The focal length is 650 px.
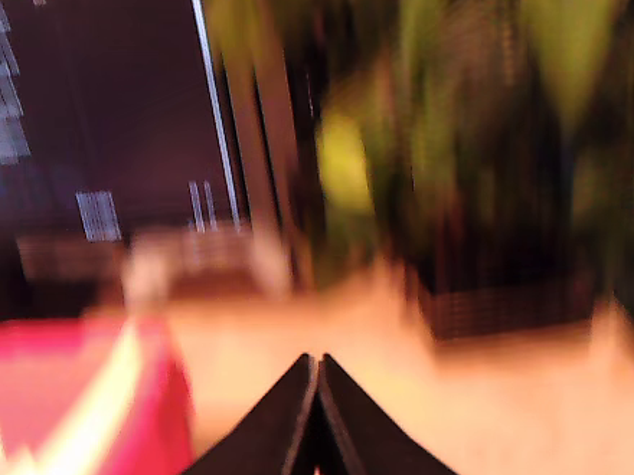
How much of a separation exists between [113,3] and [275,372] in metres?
0.28

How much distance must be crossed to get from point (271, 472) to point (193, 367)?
0.45 m

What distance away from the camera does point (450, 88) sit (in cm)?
41.2

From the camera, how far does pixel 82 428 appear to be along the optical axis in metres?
0.32

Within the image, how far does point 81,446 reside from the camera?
305mm

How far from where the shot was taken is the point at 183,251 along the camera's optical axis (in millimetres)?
633

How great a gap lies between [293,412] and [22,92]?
1.376ft

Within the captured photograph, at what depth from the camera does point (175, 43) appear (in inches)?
16.81

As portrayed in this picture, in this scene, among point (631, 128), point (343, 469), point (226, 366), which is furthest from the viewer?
point (226, 366)

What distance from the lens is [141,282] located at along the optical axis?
1.998 ft

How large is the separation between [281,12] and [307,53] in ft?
0.11

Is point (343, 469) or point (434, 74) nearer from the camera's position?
point (343, 469)

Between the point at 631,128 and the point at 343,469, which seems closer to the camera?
the point at 343,469

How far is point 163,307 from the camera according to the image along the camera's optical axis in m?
0.60

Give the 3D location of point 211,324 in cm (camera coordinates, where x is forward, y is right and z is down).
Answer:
(56.9, -9.2, 7.6)

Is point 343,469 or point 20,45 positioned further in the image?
point 20,45

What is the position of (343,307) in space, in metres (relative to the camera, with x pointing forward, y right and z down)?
(0.565, 0.023, 0.060)

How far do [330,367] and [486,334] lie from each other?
0.39 metres

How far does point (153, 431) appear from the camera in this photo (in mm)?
340

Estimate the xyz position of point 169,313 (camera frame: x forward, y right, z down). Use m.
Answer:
(0.593, -0.134, 0.069)

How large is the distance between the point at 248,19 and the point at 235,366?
26.1 cm

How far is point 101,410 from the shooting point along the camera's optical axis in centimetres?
32.4

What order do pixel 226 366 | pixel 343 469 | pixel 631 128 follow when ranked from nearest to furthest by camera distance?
pixel 343 469
pixel 631 128
pixel 226 366
